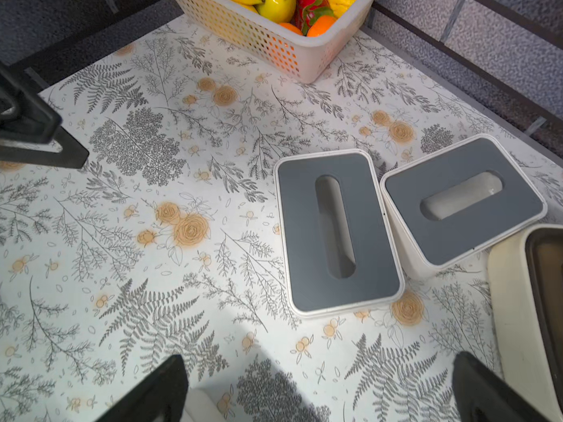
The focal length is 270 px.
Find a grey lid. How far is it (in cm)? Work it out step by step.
Location: (446, 238)
Endpoints: (443, 151), (487, 241)
Size in pixels = sqrt((487 - 443)**2 + (241 - 151)**2) = 100 px
Real size ~ 12.0 cm
Depth = focal length * real size / size in pixels = 270 * 12.0 / 100 = 32.4 cm
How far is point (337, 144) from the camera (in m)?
0.424
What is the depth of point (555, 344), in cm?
26.0
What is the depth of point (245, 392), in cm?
29.2
